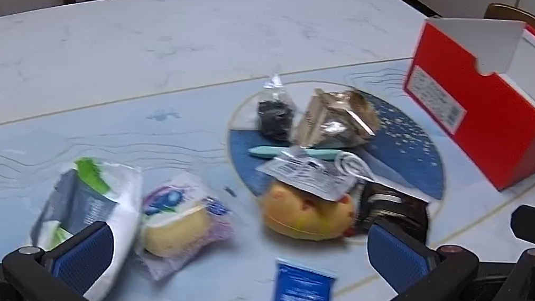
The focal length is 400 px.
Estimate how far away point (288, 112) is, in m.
0.403
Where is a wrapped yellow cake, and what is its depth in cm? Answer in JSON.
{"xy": [176, 228], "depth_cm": 27.7}
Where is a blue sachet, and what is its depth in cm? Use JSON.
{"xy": [303, 294], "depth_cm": 26.9}
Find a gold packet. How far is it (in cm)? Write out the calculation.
Pixel: (332, 116)
Opposite edges: (335, 91), (335, 148)
Apparent size = 148 - 91 = 57 px
Actual size ≈ 6.1 cm
Distance = focal length * actual size / apparent size = 400 * 6.1 / 57 = 42.8 cm
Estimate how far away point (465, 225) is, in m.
0.344
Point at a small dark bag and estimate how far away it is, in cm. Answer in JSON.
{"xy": [275, 108], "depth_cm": 40.4}
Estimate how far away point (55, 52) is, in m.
0.515
